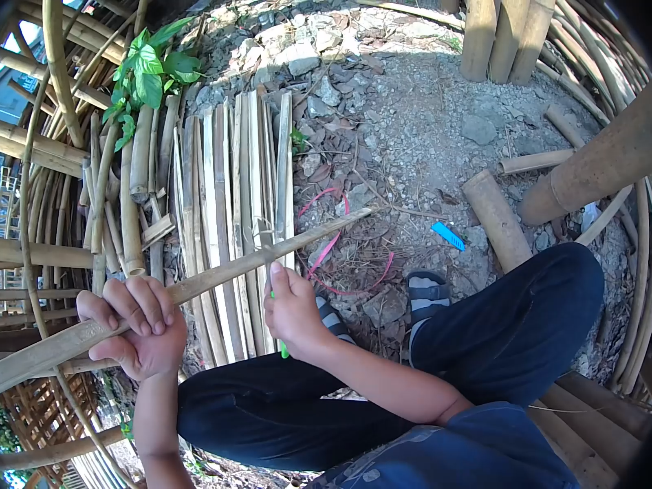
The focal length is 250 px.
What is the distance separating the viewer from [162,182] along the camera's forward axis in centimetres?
75.9

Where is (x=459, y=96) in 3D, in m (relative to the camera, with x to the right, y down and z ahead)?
(0.416, -0.451, 0.589)

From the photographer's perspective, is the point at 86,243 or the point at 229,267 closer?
the point at 229,267

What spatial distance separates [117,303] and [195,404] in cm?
18.9

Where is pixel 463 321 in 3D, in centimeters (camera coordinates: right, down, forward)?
(23.9, 13.0, 37.2)

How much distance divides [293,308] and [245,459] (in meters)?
0.265

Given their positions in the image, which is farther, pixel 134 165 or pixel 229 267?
pixel 134 165

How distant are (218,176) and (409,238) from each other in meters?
0.552

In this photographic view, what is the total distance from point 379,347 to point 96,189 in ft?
3.822

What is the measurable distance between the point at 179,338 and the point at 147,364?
44 mm

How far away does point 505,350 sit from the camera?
0.253m

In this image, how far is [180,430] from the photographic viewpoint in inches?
8.98

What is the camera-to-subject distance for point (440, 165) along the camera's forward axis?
1.971 feet

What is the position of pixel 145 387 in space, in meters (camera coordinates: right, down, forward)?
(-0.196, 0.158, 0.188)

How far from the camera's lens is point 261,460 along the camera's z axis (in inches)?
10.50

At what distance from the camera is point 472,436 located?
0.168 m

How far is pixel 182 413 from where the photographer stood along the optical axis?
0.234 metres

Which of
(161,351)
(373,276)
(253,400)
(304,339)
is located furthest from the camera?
(373,276)

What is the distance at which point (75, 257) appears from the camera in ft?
3.171

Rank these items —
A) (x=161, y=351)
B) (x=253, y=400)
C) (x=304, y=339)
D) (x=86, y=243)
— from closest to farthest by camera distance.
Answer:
(x=161, y=351) → (x=304, y=339) → (x=253, y=400) → (x=86, y=243)

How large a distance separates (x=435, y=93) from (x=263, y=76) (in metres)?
0.609

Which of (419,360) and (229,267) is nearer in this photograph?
(229,267)

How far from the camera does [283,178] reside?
2.191ft
